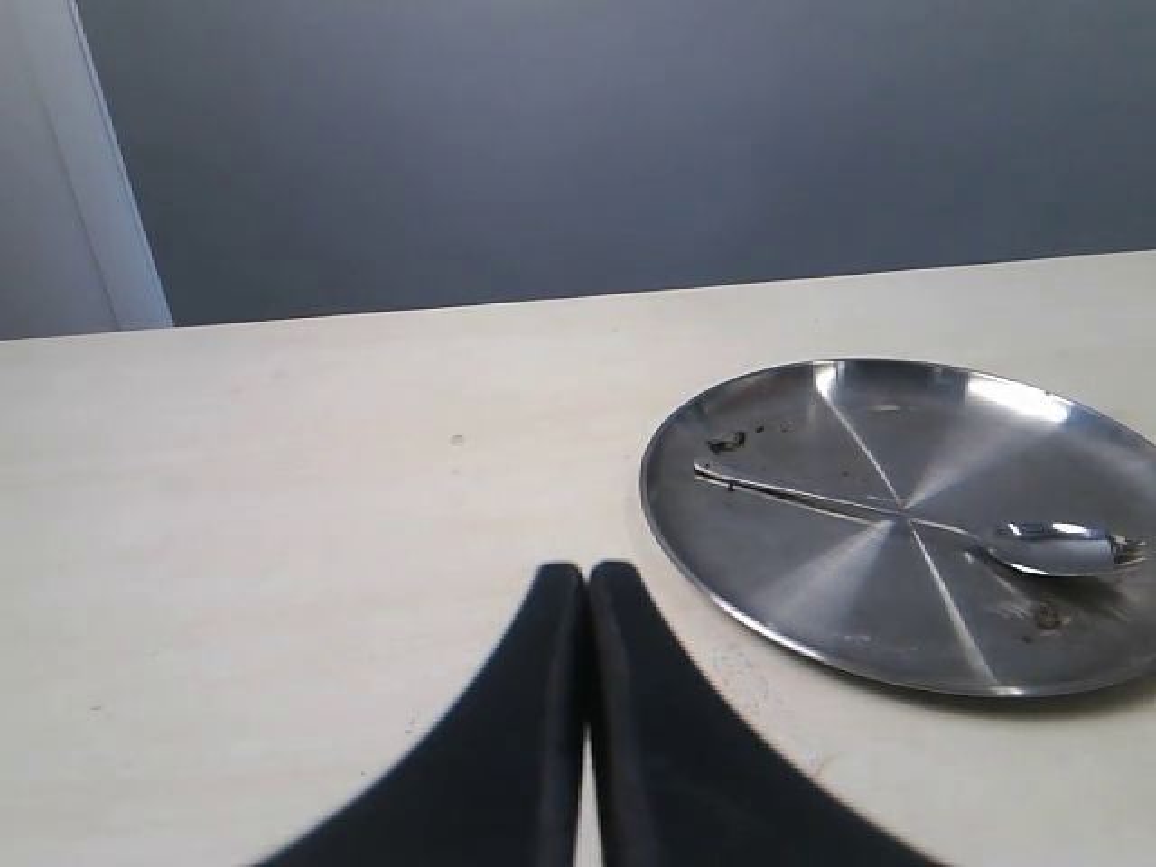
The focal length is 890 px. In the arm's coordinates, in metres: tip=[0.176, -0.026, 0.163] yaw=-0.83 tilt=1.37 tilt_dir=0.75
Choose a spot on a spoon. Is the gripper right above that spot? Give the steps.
Spoon: at (904, 515)
Going straight down, the gripper lands: below the image
Error right in the image ≈ 0.156 m
Error up in the image ≈ 0.255 m
Image right, in the arm's axes = (cos(yaw), sin(yaw)) = (cos(-0.83), sin(-0.83)) = (0.675, -0.738)
Image up, in the arm's axes = (-sin(yaw), cos(yaw)) = (0.738, 0.675)
Move = error right × image right + error up × image up = 0.156 × (0.675, -0.738) + 0.255 × (0.738, 0.675) = (0.293, 0.057) m
Target = tip + move = (0.176, -0.026) + (0.293, 0.057) = (0.469, 0.031) m
Distance to move = √(0.293² + 0.057²) = 0.298 m
Lined up (within 0.02 m)? 0.298 ≥ 0.02, so no
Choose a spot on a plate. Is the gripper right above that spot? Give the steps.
Plate: at (849, 598)
Going straight down, the gripper lands: below the image
Error right in the image ≈ 0.116 m
Error up in the image ≈ 0.201 m
Image right, in the arm's axes = (cos(yaw), sin(yaw)) = (cos(-0.83), sin(-0.83)) = (0.675, -0.738)
Image up, in the arm's axes = (-sin(yaw), cos(yaw)) = (0.738, 0.675)
Move = error right × image right + error up × image up = 0.116 × (0.675, -0.738) + 0.201 × (0.738, 0.675) = (0.227, 0.050) m
Target = tip + move = (0.176, -0.026) + (0.227, 0.050) = (0.403, 0.024) m
Distance to move = √(0.227² + 0.050²) = 0.232 m
Lined up (within 0.02 m)? 0.232 ≥ 0.02, so no
